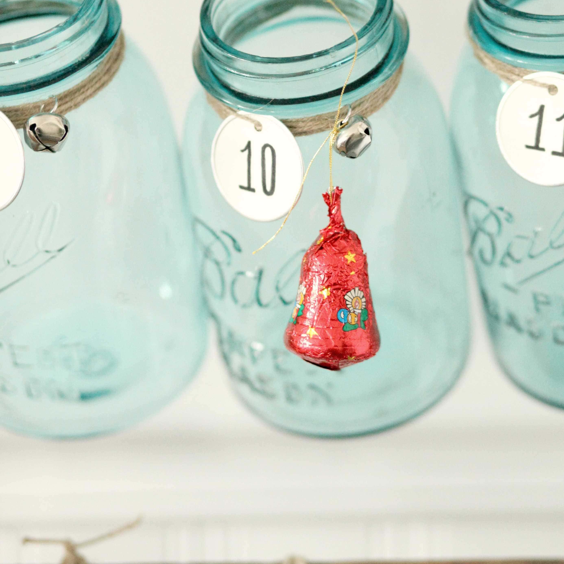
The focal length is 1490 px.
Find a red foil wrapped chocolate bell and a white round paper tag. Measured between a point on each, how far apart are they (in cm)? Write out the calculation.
Red foil wrapped chocolate bell: at (332, 299), depth ≈ 45.2 cm
White round paper tag: at (549, 129), depth ≈ 47.1 cm
Difference across the image ≈ 8.6 cm
Depth difference = 47.1 - 45.2 = 1.9 cm
Distance = √(difference across the image² + depth difference²) = √(8.6² + 1.9²) = 8.8 cm
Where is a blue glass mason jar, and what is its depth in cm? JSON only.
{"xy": [379, 196], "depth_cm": 51.3}
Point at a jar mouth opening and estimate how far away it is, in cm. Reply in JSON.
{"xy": [290, 3], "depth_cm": 53.0}
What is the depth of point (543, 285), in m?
0.527
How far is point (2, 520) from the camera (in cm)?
69.2
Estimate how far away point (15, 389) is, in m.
0.529
